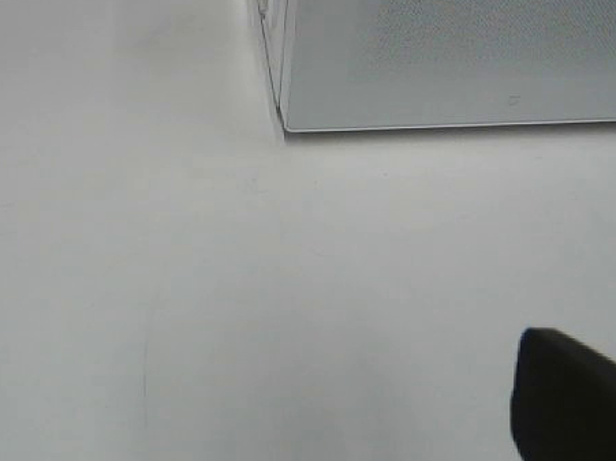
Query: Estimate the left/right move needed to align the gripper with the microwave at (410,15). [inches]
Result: 5.0 to the right
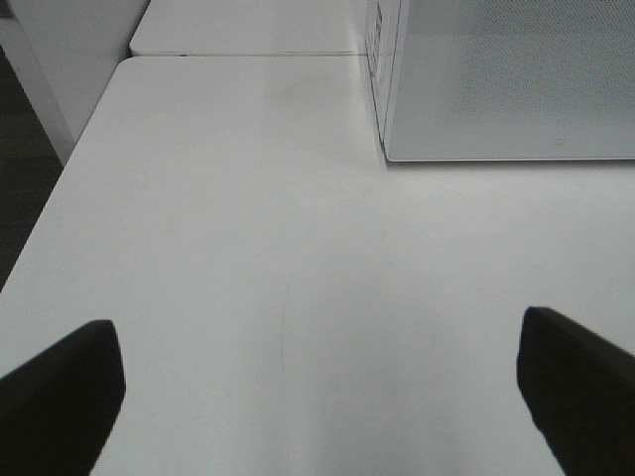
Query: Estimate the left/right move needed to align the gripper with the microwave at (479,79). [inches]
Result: 6.2 to the right
